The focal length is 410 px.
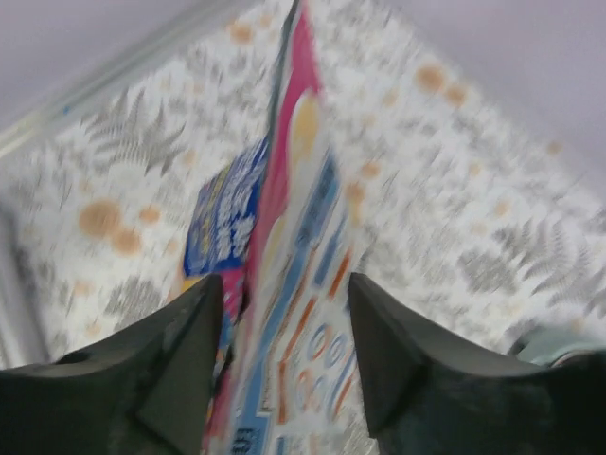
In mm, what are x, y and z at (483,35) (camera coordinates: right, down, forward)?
(225, -240, 520)

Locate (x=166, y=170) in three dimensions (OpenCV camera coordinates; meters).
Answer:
(-0.161, -0.067, 0.475)

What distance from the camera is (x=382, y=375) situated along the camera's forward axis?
0.102m

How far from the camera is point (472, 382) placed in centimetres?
5.3

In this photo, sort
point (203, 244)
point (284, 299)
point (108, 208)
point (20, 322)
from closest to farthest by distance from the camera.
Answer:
point (284, 299) → point (203, 244) → point (20, 322) → point (108, 208)

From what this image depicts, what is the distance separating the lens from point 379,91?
538 mm

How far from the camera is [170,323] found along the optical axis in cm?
9.5

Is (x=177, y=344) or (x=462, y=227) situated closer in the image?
(x=177, y=344)

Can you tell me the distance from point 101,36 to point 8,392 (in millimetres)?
601

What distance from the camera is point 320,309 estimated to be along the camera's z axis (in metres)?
0.233

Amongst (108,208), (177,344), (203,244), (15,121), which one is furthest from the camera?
(15,121)

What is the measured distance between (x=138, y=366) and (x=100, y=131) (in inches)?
19.03

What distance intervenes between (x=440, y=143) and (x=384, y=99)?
0.092m

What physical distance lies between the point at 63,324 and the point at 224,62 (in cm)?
36.6

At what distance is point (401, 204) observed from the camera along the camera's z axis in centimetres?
49.5

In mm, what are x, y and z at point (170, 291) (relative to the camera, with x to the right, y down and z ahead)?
(-143, 69, 434)

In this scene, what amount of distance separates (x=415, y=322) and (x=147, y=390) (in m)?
0.061

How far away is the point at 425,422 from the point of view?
0.070 metres

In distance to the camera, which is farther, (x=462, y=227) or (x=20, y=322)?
(x=462, y=227)

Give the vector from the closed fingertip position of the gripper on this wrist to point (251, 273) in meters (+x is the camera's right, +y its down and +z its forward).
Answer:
(-0.015, -0.001, 0.023)

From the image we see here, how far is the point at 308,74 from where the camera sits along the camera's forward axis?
0.178 meters

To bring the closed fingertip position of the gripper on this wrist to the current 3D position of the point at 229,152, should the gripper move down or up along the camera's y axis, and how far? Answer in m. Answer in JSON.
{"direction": "up", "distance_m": 0.110}

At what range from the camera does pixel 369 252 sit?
473 millimetres

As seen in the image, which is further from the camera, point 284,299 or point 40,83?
point 40,83

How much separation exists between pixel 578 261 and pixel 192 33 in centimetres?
56.4

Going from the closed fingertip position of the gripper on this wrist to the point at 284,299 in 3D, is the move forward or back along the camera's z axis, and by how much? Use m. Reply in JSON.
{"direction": "forward", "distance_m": 0.050}

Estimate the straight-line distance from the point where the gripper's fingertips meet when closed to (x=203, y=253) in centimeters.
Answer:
12.8
